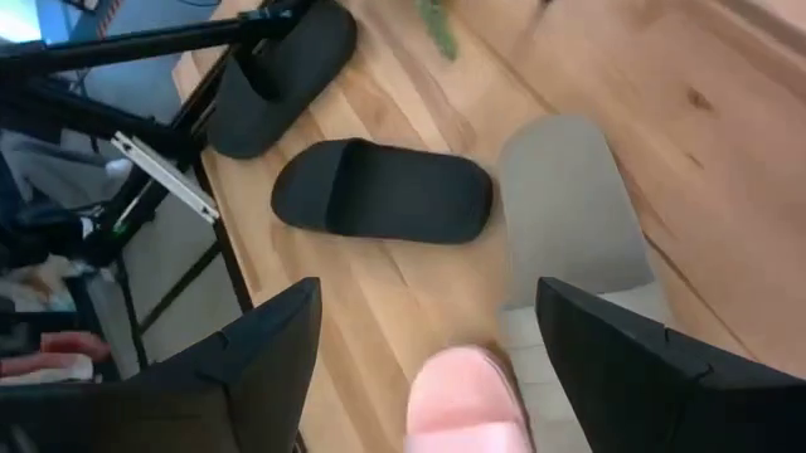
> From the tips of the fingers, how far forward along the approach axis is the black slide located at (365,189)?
That'd be 275 mm.
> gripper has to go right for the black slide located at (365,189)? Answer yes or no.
no
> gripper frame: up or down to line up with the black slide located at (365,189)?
It's down in the gripper's frame.
